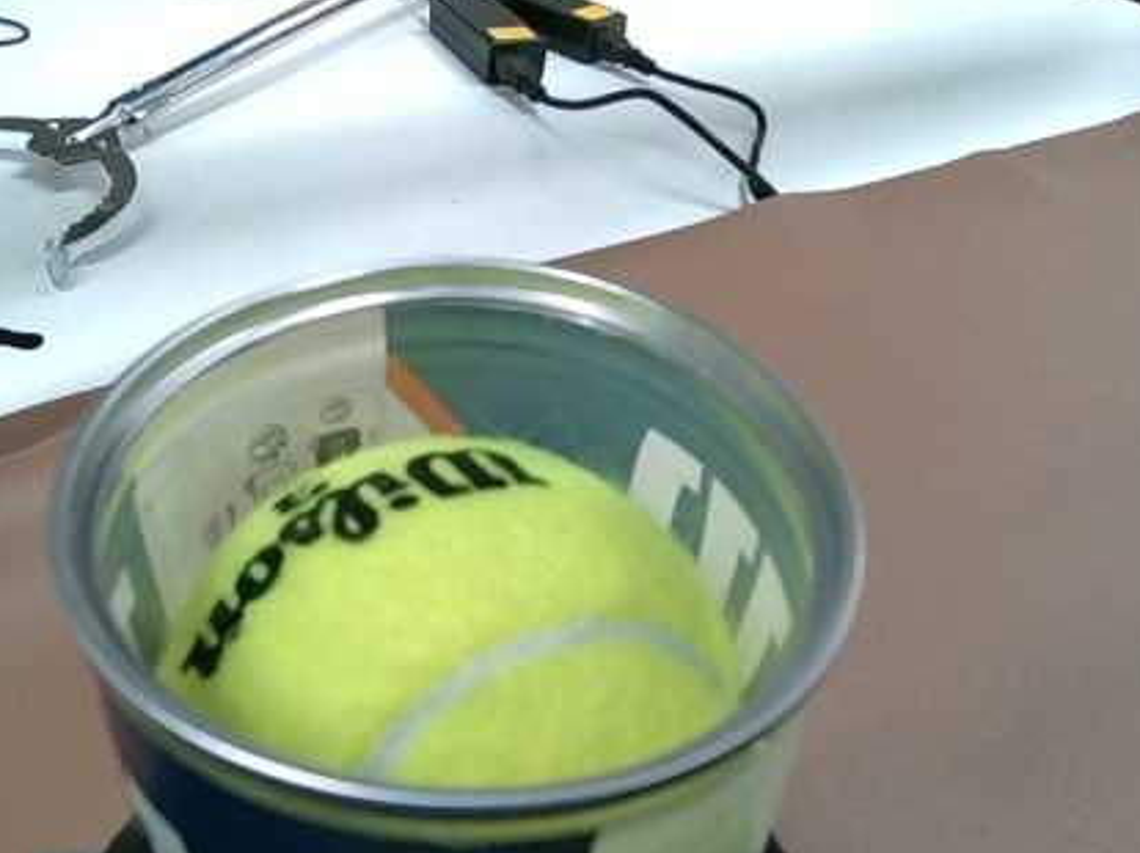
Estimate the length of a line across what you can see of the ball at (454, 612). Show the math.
True size ≈ 6.8 cm
Opposite edges: (193, 594), (737, 633)
Size in the image = sqrt((737 - 193)^2 + (633 - 594)^2) = 545 px
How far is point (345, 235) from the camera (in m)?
0.559
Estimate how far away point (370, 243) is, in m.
0.554
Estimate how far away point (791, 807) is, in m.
0.318
